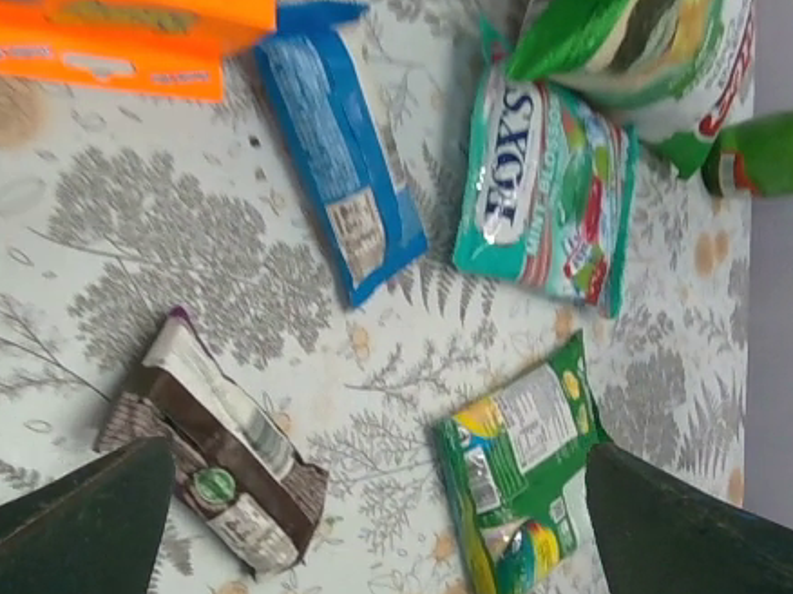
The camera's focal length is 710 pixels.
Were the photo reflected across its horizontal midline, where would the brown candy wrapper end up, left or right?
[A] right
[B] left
B
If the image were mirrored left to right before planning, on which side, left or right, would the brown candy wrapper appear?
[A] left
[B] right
B
